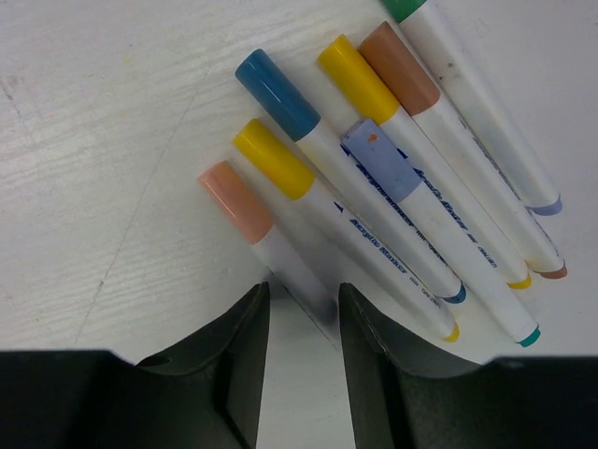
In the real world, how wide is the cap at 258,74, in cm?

The breadth of the cap at 258,74 is about 1.2 cm.

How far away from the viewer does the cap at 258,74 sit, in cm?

The range from the camera to the cap at 258,74 is 11.6 cm.

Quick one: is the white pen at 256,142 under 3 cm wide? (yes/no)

Yes

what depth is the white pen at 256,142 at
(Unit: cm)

The distance from the camera to the white pen at 256,142 is 12.3 cm.

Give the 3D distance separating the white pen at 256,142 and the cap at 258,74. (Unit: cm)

A string stretched from the white pen at 256,142 to the cap at 258,74 would measure 2.1 cm.

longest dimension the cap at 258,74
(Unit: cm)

The length of the cap at 258,74 is about 3.0 cm.

